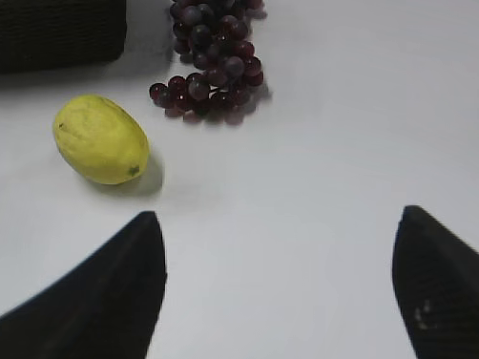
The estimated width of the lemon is 8.2 cm.
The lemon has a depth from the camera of 36.3 cm.
